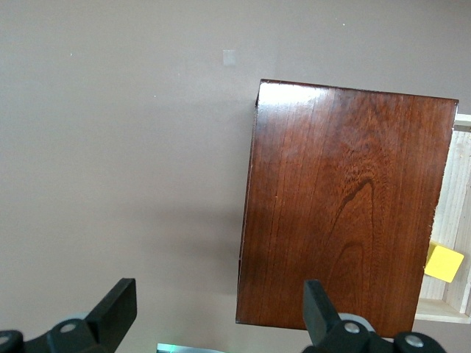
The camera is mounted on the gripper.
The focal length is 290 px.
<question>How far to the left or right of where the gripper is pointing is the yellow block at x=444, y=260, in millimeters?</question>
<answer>326 millimeters right</answer>
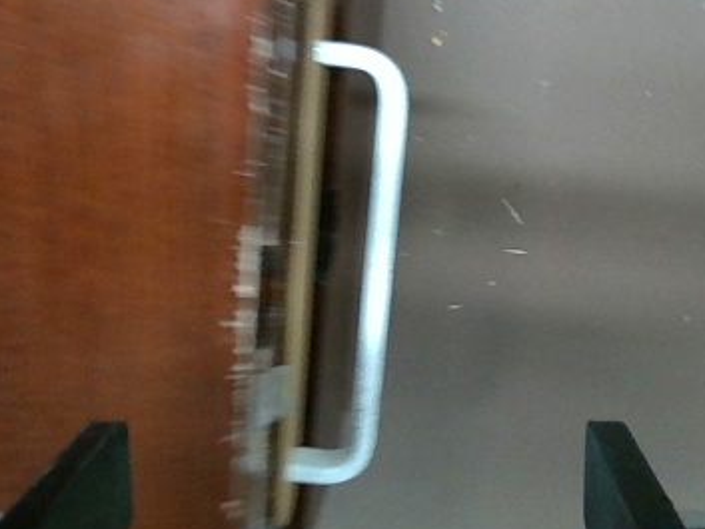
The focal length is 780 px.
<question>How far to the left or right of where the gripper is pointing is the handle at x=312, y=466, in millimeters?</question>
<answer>24 millimeters left</answer>
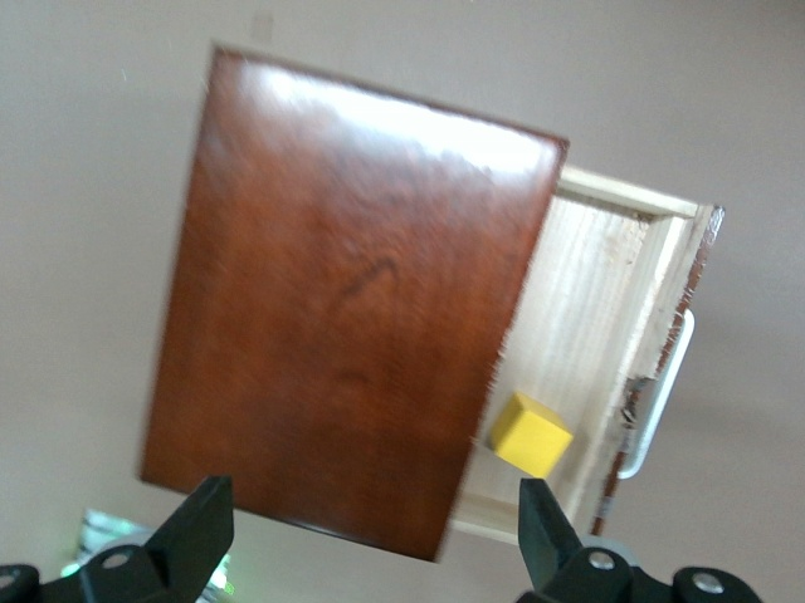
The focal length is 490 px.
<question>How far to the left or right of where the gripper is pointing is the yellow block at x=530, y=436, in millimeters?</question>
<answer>114 millimeters right</answer>
